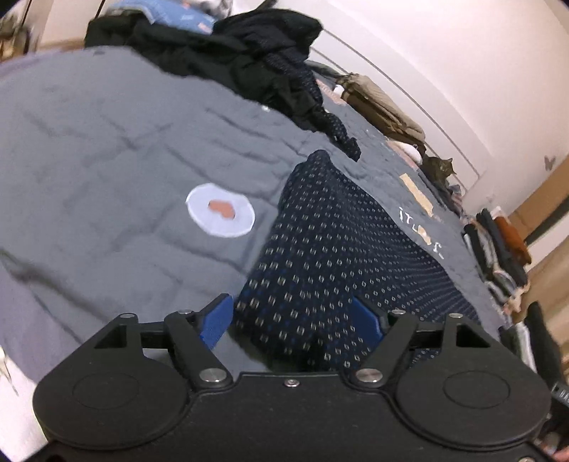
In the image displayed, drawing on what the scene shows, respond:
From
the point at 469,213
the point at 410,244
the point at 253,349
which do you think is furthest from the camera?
the point at 469,213

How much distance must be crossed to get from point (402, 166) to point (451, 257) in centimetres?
57.2

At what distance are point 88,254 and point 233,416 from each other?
0.521 ft

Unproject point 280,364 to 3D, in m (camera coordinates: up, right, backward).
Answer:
(-0.095, -0.009, -0.178)

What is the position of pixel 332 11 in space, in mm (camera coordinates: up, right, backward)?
(1505, 273, -1312)

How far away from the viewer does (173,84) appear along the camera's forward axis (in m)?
0.352

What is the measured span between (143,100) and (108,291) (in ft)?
0.861

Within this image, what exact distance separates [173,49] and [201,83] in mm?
102

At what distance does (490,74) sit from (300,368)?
2.230 meters

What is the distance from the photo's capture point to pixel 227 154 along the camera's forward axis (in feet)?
1.024

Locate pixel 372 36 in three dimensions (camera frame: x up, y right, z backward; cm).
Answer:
(132.4, 54.1, -135.3)

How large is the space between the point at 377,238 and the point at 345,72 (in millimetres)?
1579

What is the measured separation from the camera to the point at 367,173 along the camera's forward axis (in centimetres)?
61.7

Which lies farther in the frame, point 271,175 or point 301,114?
point 301,114

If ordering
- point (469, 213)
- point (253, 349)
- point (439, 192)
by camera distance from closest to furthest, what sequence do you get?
1. point (253, 349)
2. point (439, 192)
3. point (469, 213)

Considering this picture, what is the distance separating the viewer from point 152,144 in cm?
24.0

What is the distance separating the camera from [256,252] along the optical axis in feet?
0.781

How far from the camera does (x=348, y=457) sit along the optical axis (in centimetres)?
3.6

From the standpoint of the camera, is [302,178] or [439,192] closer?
[302,178]

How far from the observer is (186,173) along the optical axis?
0.813 ft

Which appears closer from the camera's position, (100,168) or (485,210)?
(100,168)

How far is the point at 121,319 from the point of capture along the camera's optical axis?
86 mm

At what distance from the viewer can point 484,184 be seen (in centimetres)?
173.2
